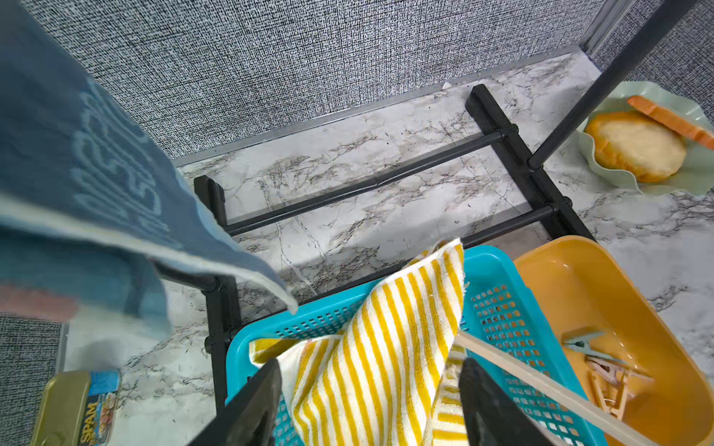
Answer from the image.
Operator: whether point [203, 419] is farther from the viewer than point [377, 384]
Yes or no?
Robot: yes
Operator: Depth-wise, which is further back, point [231, 69] or point [580, 315]?
Robot: point [231, 69]
Operator: What depth would a depth sensor at the camera report for point [96, 26]?
Robot: 34.5 cm
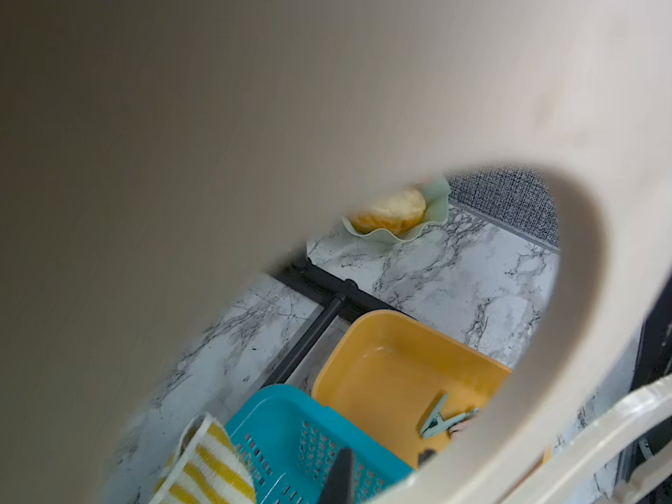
Operator: whether point [368, 252] is farther from the viewer than point [423, 327]
Yes or no?
Robot: yes
Operator: Depth-wise, which is further back, point [215, 432] or point [178, 422]?
Robot: point [178, 422]
Operator: What depth would a depth sensor at the camera report for point [295, 336]?
Robot: 52.7 cm
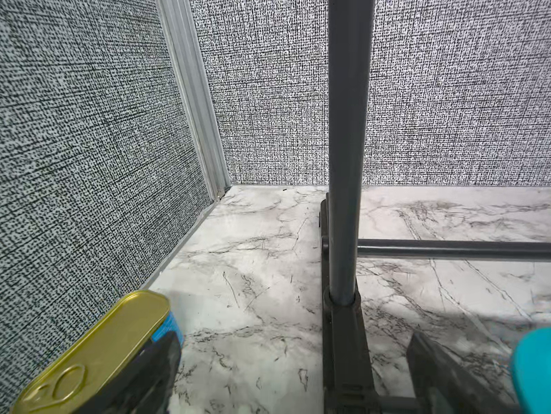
Operator: whether point [314, 358] is farther from the viewer than point [431, 262]
Yes or no?
Robot: no
Operator: Depth-wise, which is further back, point [520, 385] or point [472, 342]?
Robot: point [472, 342]
Operator: What depth would a depth sensor at the camera report for point [104, 82]?
Robot: 31.2 cm
